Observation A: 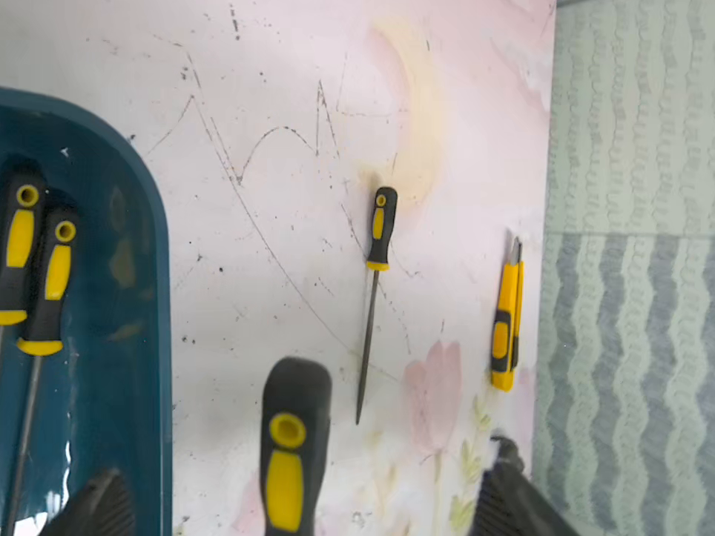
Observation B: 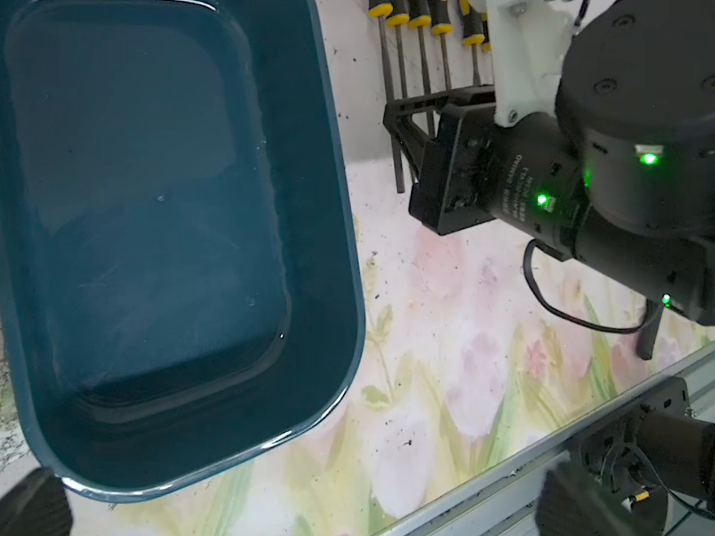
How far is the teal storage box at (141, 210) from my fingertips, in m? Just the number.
0.211
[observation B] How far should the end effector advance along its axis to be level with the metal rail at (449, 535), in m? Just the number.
0.168
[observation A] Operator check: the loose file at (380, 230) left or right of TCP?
right
